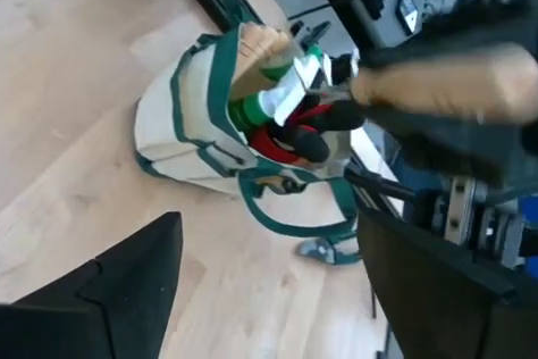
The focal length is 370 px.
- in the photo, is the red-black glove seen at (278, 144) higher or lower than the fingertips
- Higher.
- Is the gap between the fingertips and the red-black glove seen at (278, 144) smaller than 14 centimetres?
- No.
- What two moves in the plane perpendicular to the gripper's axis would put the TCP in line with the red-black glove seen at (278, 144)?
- Right by 2.9 centimetres, down by 4.7 centimetres.
